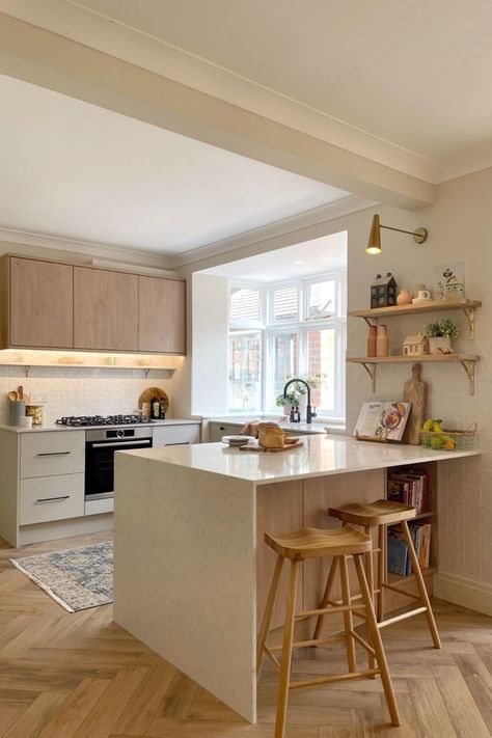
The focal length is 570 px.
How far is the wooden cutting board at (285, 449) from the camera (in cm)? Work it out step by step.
Opposite edges: (239, 451), (303, 444)
Actual span ≈ 33.3 cm
Span in the image = √((303 − 239)² + (451 − 444)²) = 64 px
Depth = focal length × actual span ÷ span in the image = 570 × 33.3 ÷ 64 = 296.6 cm
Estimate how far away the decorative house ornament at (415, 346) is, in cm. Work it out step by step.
Opposite edges: (402, 345), (428, 345)
Actual span ≈ 14.9 cm
Span in the image = 428 − 402 = 26 px
Depth = focal length × actual span ÷ span in the image = 570 × 14.9 ÷ 26 = 326.7 cm
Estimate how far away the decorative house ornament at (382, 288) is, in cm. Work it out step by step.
Opposite edges: (387, 272), (387, 307)
Actual span ≈ 21.7 cm
Span in the image = 307 − 272 = 35 px
Depth = focal length × actual span ÷ span in the image = 570 × 21.7 ÷ 35 = 353.4 cm
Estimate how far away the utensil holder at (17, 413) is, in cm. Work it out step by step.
Opposite edges: (17, 400), (16, 426)
Actual span ≈ 22.5 cm
Span in the image = √((17 − 16)² + (426 − 400)²) = 26 px
Depth = focal length × actual span ÷ span in the image = 570 × 22.5 ÷ 26 = 493.3 cm
